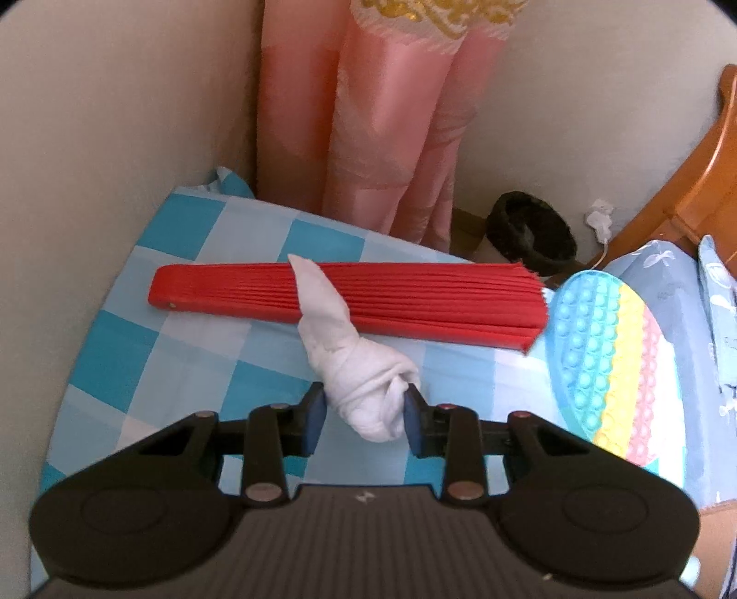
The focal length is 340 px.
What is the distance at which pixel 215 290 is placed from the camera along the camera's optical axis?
0.197 meters

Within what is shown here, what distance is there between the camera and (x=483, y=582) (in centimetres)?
3.8

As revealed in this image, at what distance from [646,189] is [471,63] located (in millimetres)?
886

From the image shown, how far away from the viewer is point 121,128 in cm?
15.0

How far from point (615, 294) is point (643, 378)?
9.2cm

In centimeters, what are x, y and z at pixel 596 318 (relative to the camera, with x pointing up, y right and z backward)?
(-0.7, 21.0, -26.2)

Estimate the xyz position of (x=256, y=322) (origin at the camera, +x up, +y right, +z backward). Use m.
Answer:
(-0.008, -0.068, -0.207)

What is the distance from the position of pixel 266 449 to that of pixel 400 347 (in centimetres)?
15.4

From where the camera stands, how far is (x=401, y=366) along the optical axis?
149mm

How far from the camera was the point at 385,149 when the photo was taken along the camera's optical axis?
10.28 inches

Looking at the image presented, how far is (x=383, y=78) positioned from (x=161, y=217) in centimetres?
19.7

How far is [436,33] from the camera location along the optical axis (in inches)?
6.58

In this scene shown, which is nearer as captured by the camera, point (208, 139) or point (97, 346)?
point (97, 346)

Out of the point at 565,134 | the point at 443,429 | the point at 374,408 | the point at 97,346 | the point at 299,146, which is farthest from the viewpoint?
the point at 565,134

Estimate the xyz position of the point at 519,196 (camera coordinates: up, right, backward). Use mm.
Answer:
(309, 420, -840)

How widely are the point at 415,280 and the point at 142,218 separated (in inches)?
8.10

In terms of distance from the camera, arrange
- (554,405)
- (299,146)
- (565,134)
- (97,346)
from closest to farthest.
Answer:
(97,346) < (554,405) < (299,146) < (565,134)

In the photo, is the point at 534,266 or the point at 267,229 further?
the point at 534,266

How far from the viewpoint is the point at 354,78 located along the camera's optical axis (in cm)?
22.4

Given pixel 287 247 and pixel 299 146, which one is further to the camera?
pixel 299 146

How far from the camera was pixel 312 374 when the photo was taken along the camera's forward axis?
0.657ft

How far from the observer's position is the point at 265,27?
9.11 inches

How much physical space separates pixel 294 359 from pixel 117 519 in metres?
0.160
